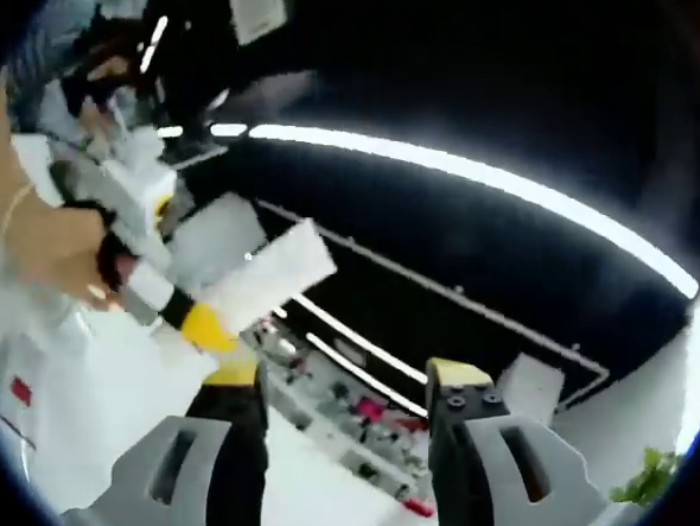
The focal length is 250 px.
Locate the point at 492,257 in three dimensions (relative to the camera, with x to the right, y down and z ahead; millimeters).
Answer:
(1382, -47, 2161)

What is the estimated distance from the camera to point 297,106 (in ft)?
8.64

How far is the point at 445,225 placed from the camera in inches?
92.92

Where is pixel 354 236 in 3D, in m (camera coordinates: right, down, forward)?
(0.056, -0.356, 3.422)

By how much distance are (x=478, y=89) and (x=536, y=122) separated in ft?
1.67

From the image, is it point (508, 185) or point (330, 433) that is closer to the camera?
point (508, 185)

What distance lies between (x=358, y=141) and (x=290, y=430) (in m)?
2.15

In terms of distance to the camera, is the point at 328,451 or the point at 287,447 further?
the point at 328,451

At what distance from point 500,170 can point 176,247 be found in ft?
14.94

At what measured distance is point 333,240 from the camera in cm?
357.3

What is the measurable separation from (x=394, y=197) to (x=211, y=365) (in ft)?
7.79

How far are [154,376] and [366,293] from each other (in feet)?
12.54

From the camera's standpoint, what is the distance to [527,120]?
126.4cm

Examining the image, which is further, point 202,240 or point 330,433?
point 202,240

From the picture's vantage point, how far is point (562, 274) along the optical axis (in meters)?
1.66

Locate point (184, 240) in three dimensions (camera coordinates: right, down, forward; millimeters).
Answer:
(-2873, -367, 3689)

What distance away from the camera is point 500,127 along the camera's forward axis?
4.806 feet

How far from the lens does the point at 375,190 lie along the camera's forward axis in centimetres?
272.2

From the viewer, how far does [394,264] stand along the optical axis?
3004mm

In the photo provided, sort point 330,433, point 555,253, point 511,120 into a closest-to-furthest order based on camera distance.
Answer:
point 511,120
point 555,253
point 330,433

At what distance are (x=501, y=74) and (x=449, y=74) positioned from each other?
434mm

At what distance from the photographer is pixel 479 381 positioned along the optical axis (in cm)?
9.0

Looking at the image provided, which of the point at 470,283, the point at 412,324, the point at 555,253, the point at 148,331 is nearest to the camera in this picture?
the point at 148,331
